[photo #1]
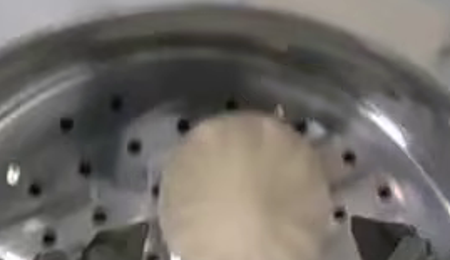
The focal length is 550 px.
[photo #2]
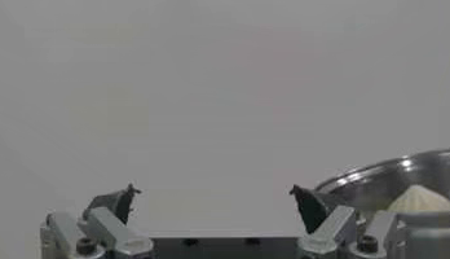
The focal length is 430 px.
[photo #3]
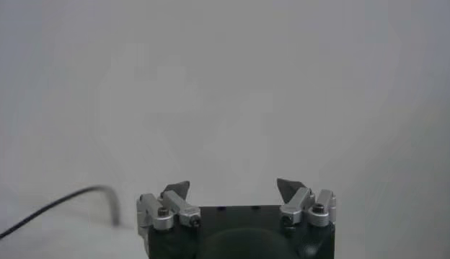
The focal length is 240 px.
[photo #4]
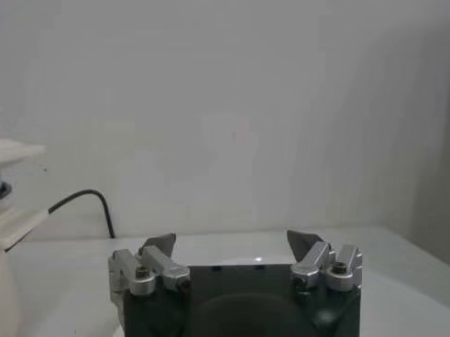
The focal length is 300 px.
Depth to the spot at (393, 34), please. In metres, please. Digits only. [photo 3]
0.336
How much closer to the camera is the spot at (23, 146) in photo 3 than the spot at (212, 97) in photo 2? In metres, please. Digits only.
0.224
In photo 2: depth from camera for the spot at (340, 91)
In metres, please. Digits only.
0.711
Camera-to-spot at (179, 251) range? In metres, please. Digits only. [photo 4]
0.489
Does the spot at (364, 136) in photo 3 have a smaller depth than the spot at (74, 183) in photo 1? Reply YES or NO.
NO
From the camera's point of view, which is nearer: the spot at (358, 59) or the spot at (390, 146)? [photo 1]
spot at (358, 59)
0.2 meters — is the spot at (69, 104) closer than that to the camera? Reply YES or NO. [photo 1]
NO
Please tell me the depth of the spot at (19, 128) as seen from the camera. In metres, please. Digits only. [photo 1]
0.257
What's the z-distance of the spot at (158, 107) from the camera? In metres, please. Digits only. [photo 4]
0.521
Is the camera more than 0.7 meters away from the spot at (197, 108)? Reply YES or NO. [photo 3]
NO
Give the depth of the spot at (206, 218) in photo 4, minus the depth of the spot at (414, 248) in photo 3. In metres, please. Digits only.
0.165
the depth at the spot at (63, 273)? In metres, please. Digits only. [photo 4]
0.427
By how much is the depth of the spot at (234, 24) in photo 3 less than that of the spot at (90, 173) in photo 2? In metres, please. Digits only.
0.311
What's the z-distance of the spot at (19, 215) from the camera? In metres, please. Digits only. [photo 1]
0.260
